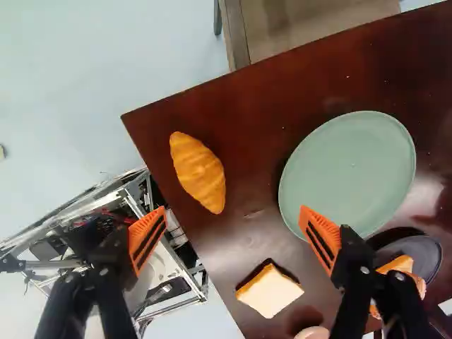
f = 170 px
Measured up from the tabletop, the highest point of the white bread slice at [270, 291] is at 2.1 centimeters.
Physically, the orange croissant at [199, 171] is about 12.1 centimeters in length.
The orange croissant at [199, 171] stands 4.5 centimeters high.
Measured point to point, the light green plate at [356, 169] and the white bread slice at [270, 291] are 31.0 centimeters apart.
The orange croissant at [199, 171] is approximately 6.7 centimeters in width.
